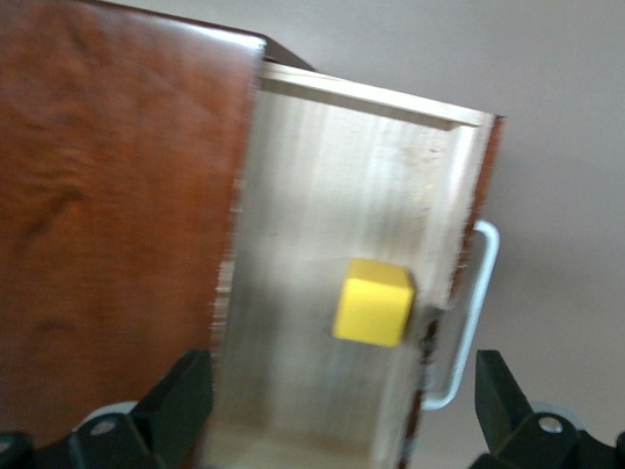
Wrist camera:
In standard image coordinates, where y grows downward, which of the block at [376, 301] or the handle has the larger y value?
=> the handle
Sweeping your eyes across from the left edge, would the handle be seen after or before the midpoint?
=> after
